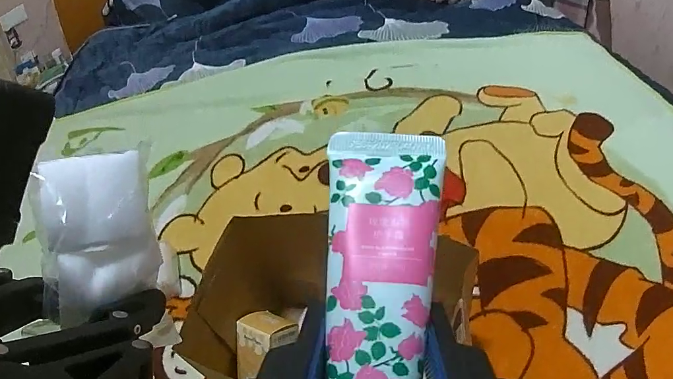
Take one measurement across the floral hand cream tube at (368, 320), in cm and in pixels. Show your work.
Actual size ≈ 2.8 cm
Edge pixels: (325, 319), (427, 322)
Apparent size = √((427 − 325)² + (322 − 319)²) = 102 px
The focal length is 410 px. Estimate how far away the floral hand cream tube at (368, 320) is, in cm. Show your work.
Distance = focal length × actual size / apparent size = 410 × 2.8 / 102 = 11.3 cm
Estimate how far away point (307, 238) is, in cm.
38.2
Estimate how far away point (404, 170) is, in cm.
11.7
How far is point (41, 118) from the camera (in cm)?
7.2
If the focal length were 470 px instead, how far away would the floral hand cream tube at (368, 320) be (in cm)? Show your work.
Distance = focal length × actual size / apparent size = 470 × 2.8 / 102 = 12.9 cm
